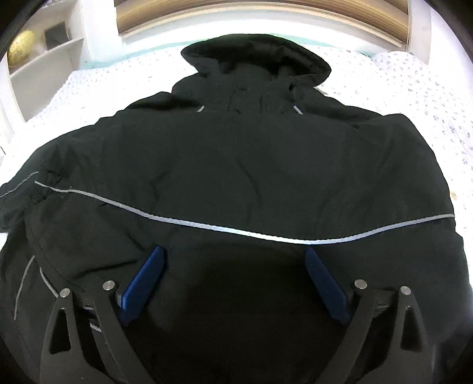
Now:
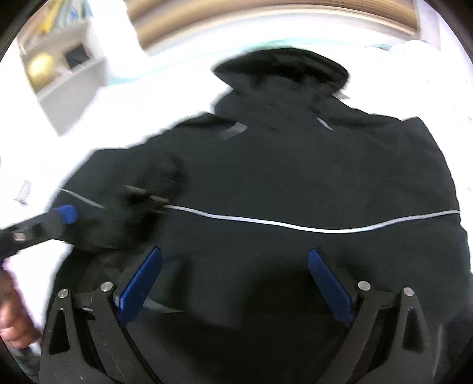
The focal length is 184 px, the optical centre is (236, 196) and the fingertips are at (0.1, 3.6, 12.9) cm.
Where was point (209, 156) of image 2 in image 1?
[164, 139]
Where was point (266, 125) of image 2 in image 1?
[234, 110]
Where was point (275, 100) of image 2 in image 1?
[247, 86]
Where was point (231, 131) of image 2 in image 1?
[194, 114]
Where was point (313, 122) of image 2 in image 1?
[288, 110]
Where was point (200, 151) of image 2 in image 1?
[154, 134]
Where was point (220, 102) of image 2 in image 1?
[185, 84]
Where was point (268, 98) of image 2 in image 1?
[239, 83]
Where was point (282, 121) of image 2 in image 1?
[252, 107]
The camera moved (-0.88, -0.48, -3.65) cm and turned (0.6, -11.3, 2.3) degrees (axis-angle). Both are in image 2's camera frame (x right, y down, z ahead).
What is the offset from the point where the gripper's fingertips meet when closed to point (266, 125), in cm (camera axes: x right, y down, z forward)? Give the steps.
Same point in image 1: (234, 110)
Lens distortion: too large to triangulate
Estimated depth ≈ 24.4 cm
Right of the camera ≈ 4.2 cm
Down from the camera ≈ -10.1 cm
Offset = (right, down, depth) - fingertips = (4.2, -10.1, 24.4) - (0.1, 3.6, 12.9) = (4.1, -13.7, 11.5) cm
Between the fingers? no
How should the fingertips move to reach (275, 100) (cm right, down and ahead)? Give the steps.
Same point in image 1: (247, 86)
Lens distortion: too large to triangulate
Estimated depth ≈ 26.3 cm
Right of the camera ≈ 6.3 cm
Down from the camera ≈ -15.6 cm
Offset = (right, down, depth) - fingertips = (6.3, -15.6, 26.3) - (0.1, 3.6, 12.9) = (6.2, -19.2, 13.4) cm
Between the fingers? no
